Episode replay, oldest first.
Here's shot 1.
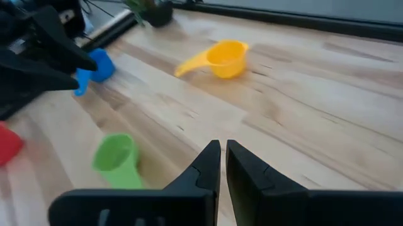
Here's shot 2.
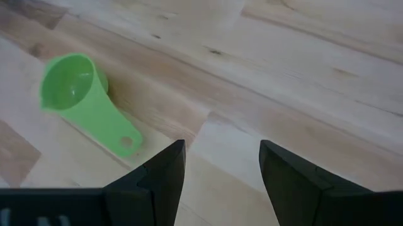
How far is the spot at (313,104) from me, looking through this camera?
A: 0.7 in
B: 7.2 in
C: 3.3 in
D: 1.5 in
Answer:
B
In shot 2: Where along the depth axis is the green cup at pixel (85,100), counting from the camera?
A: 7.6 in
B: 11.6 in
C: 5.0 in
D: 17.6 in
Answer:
A
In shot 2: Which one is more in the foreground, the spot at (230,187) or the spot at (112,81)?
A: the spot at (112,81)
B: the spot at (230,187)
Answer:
B
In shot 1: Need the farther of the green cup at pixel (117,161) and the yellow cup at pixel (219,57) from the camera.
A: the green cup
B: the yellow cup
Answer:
B
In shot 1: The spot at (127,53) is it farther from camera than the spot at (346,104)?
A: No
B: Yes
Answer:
B
